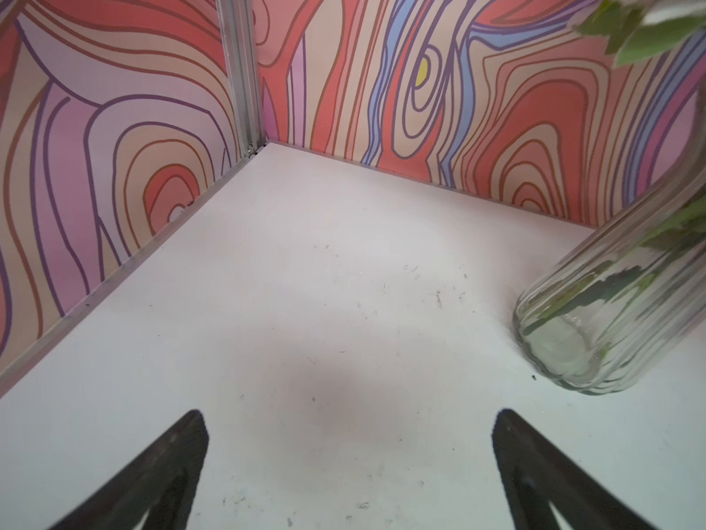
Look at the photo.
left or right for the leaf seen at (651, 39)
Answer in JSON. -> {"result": "right"}
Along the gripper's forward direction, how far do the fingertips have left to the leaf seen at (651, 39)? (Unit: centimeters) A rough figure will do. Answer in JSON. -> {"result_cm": 7}
